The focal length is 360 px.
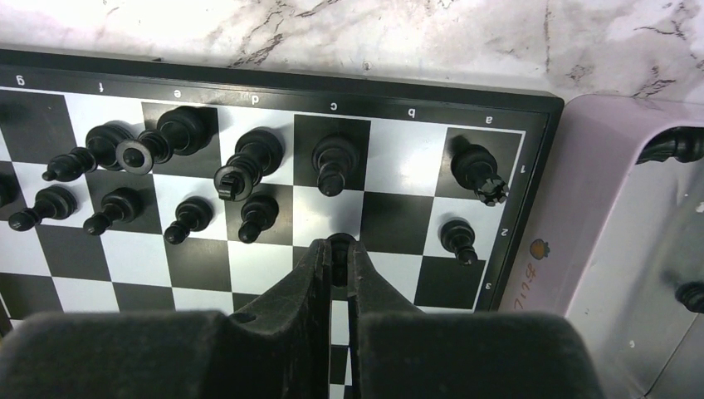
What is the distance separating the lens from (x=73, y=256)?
18.0 centimetres

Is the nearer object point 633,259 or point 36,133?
point 36,133

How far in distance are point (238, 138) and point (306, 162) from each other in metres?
0.030

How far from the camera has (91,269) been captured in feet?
0.602

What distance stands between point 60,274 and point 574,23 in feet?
0.886

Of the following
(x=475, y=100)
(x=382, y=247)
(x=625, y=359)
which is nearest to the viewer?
(x=475, y=100)

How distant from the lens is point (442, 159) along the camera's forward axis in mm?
154

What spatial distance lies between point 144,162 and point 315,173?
66mm

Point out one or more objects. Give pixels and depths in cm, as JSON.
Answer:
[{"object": "pink tray", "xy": [581, 209], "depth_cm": 13.9}]

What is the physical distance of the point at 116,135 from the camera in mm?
147

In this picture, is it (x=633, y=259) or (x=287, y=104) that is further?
(x=633, y=259)

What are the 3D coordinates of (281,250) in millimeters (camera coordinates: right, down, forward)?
(-36, 24, 176)

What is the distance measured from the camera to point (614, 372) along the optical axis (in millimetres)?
227

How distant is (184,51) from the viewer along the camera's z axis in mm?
154

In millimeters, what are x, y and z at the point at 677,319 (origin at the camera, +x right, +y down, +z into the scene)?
(188, 69, 207)

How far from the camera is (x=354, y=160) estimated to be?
0.148 m

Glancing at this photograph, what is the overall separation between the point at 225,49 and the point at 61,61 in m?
0.063

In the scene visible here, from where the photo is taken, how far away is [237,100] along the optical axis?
0.477 ft
